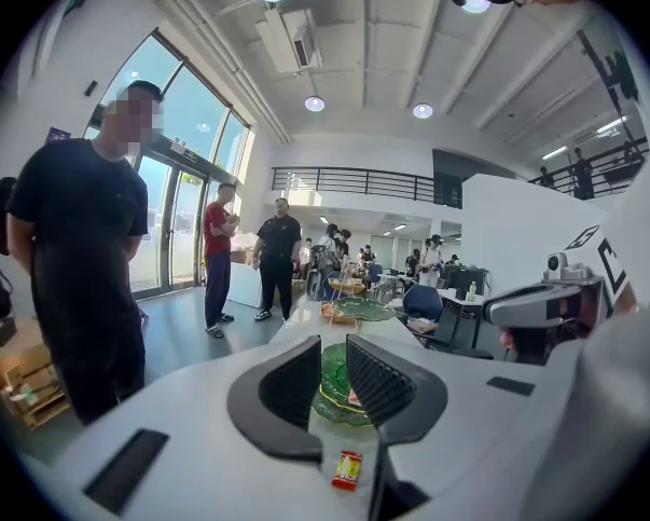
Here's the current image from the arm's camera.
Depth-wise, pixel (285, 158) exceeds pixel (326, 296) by 7.7 ft.
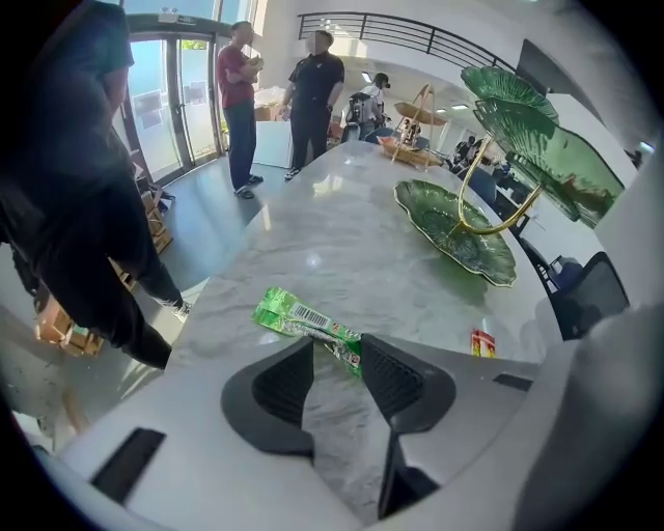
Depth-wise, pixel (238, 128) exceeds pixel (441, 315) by 2.8 ft.
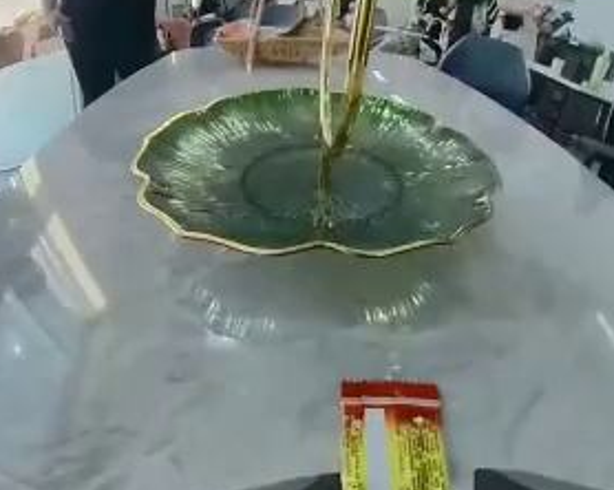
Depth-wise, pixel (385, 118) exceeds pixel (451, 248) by 0.3 ft.
